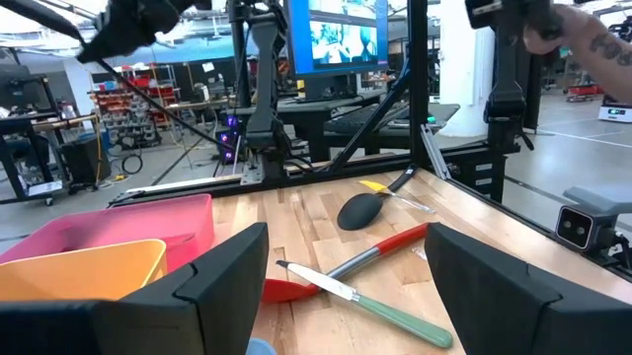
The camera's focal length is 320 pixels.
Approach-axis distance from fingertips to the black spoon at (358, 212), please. I'd say 0.395 m.
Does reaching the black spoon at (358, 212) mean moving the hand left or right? Right for the black spoon at (358, 212).
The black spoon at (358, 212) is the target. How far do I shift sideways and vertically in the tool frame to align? You'd move 0.056 m to the right and 0.181 m down.
